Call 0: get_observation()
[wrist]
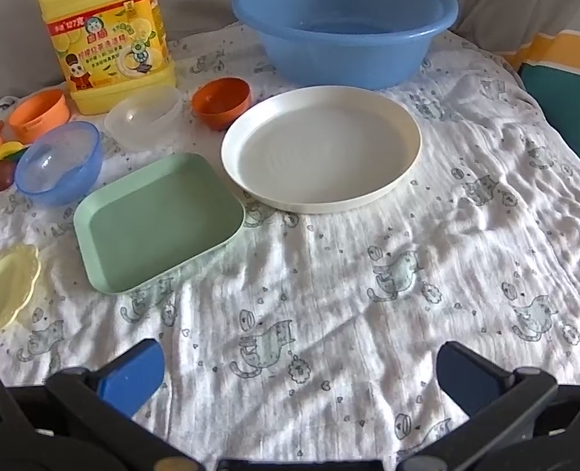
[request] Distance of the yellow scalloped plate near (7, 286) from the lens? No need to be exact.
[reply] 0.33 m.
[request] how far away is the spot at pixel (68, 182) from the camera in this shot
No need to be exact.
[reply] 0.37 m.
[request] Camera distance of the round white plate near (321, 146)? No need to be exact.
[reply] 0.41 m.
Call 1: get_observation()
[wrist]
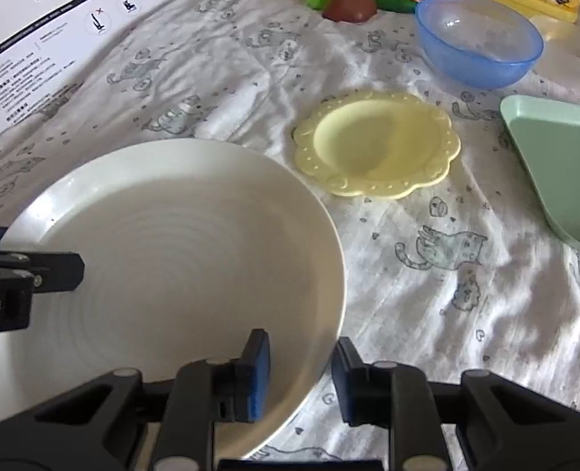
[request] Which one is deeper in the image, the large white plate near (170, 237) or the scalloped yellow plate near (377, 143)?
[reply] The scalloped yellow plate.
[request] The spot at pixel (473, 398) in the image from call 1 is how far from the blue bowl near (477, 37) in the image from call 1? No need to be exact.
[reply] 0.35 m.
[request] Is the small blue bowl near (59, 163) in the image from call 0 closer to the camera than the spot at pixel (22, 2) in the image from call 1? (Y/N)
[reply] N.
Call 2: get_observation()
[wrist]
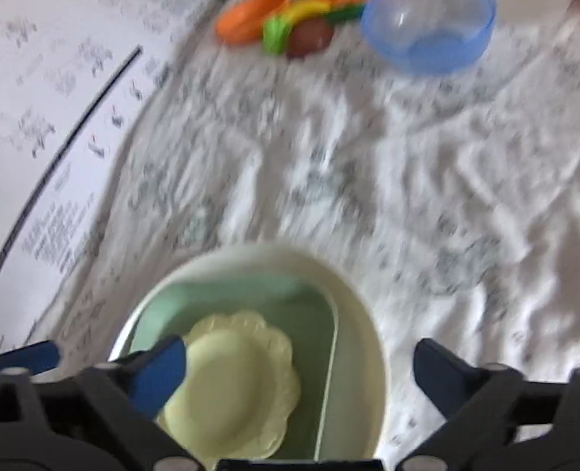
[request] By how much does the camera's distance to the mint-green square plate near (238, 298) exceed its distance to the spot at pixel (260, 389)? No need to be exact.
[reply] 0.04 m.
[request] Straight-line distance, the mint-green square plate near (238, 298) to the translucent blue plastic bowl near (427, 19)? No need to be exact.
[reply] 0.29 m.
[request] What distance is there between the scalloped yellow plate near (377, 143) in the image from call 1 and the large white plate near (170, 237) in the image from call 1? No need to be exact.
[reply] 0.14 m.
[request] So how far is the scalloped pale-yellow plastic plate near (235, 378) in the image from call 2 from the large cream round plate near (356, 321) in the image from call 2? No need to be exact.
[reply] 0.08 m.
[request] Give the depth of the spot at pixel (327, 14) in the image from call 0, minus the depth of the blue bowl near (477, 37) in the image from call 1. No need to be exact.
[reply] 0.25 m.
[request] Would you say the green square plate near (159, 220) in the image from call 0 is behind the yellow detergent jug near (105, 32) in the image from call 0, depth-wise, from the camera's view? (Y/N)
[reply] N.
